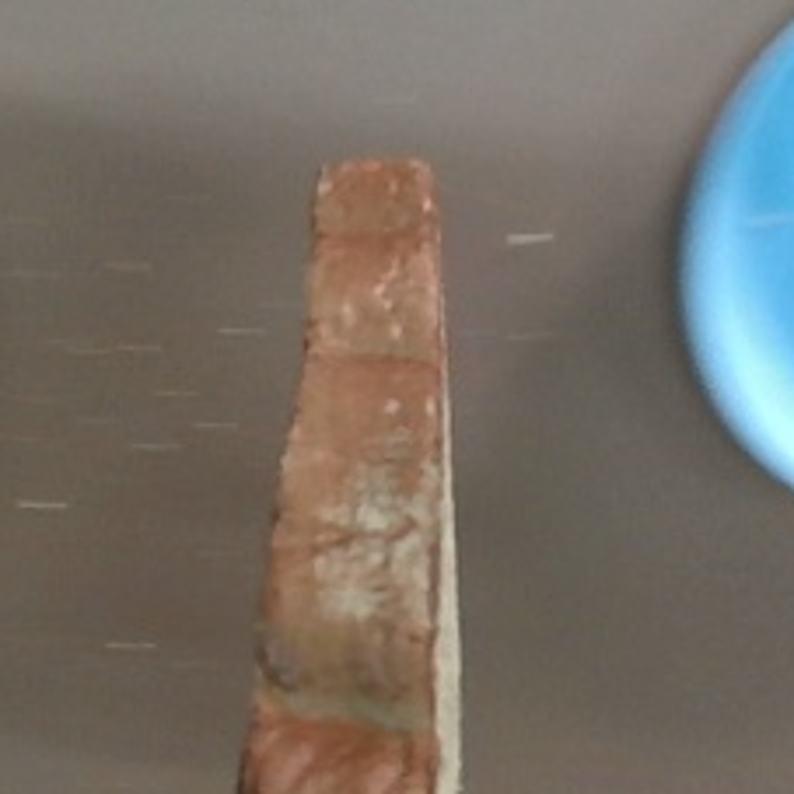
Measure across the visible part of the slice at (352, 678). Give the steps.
Physical size ≈ 1.8 cm
Opposite edges: (257, 678), (452, 678)
Size in the image = 452 - 257 = 195 px
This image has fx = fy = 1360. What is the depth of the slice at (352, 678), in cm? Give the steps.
Depth = focal length · physical size / size in the image = 1360 · 1.8 / 195 = 12.6 cm
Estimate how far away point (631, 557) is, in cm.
51.4
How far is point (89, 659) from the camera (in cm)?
52.4
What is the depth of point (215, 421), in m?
0.483
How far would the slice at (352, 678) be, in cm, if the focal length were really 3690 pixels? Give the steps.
Depth = focal length · physical size / size in the image = 3690 · 1.8 / 195 = 34.1 cm
